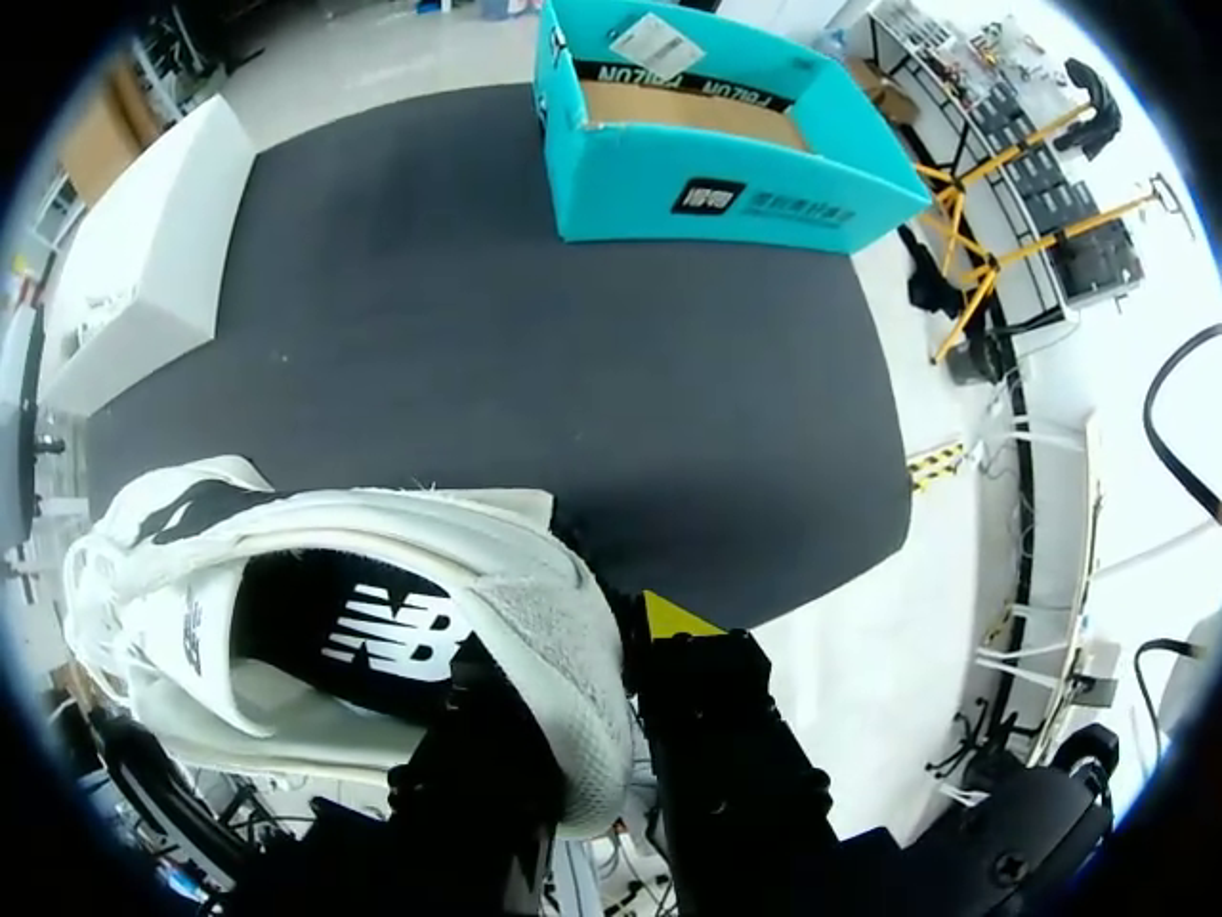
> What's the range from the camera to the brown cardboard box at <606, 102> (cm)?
about 36.8 centimeters
